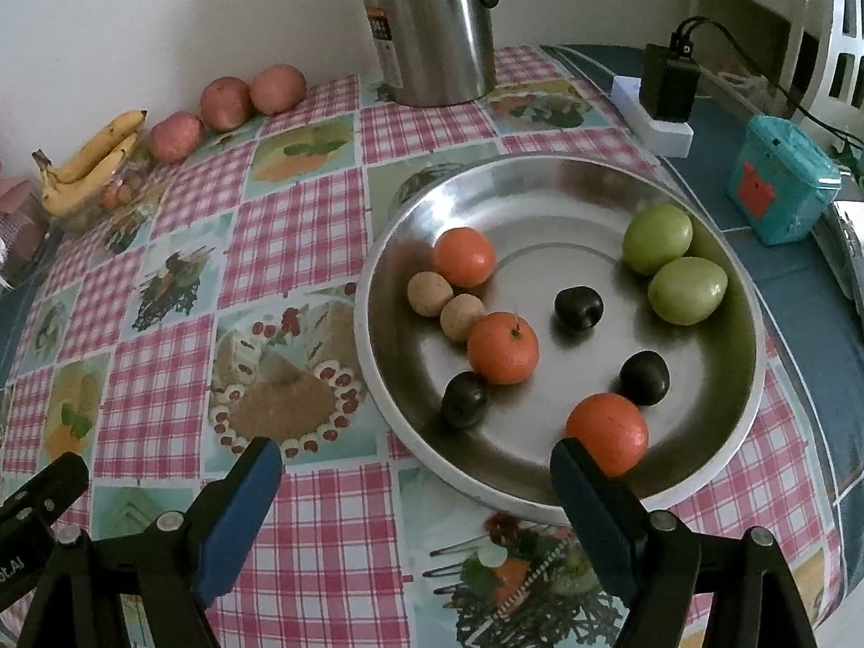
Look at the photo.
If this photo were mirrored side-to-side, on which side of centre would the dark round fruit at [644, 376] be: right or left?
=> left
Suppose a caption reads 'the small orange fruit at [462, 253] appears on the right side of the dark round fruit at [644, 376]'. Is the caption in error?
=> yes
